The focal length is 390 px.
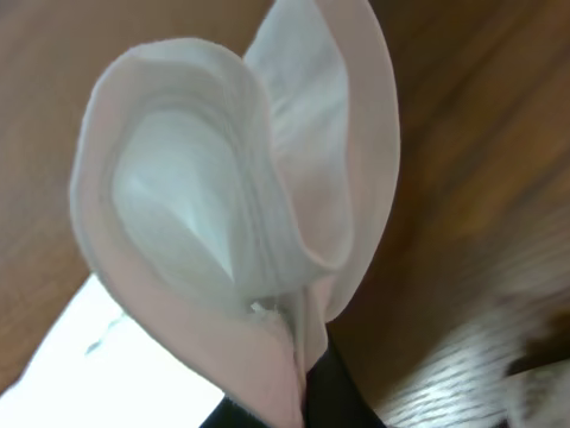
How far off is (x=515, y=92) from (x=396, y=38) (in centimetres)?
4.8

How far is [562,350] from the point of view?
0.139 metres

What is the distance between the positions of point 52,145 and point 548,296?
0.911 feet

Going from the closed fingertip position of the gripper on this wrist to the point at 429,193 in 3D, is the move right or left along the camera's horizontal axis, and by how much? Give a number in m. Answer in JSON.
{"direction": "right", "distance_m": 0.055}

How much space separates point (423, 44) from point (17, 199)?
0.280 metres

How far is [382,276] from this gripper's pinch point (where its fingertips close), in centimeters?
8.2

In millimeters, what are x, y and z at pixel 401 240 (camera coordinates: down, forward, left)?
(11, 159, -49)

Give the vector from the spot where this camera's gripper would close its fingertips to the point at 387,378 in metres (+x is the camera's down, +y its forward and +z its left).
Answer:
(0.040, 0.078, -0.044)

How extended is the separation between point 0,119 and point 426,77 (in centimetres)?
27.8

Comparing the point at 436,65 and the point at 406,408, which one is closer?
the point at 436,65

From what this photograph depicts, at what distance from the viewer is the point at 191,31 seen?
0.187m

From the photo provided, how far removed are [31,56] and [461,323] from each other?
0.930ft

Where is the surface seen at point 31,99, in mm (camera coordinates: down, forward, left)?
(-73, 248, 162)

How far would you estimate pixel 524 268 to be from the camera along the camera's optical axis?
0.141m

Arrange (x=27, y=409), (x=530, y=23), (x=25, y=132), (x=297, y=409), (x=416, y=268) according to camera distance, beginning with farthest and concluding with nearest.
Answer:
(x=27, y=409), (x=25, y=132), (x=416, y=268), (x=530, y=23), (x=297, y=409)

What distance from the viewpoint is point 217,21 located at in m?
0.179

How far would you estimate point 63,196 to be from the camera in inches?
9.89

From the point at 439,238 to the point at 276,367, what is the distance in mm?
106

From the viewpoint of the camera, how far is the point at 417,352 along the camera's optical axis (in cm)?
16.4

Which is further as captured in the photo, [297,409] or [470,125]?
[470,125]

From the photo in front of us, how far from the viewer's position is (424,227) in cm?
15.4

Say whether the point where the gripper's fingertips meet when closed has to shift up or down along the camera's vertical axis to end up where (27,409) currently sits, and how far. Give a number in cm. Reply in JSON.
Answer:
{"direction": "down", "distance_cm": 12.3}

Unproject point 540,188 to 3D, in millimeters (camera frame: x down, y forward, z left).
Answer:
(-9, 134, -91)

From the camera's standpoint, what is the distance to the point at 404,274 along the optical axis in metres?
0.161

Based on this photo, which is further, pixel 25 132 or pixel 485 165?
pixel 25 132

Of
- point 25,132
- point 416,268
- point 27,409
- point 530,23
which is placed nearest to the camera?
point 530,23

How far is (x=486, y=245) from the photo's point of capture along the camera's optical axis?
0.145 meters
